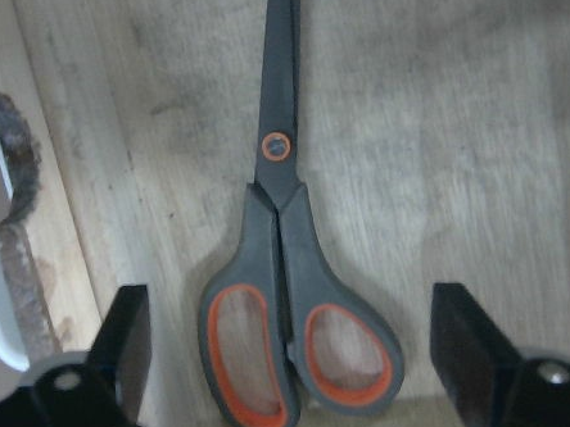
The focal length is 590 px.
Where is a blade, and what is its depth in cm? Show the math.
Location: (280, 68)
Edge pixels: (263, 59), (298, 60)
Size in pixels = √((298 - 263)² + (60 - 59)²) = 35 px
Real size ≈ 1.3 cm
Distance from the camera = focal length × real size / size in pixels = 590 × 1.3 / 35 = 21.9 cm
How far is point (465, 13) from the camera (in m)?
0.212
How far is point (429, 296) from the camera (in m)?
0.222
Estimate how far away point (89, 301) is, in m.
0.197
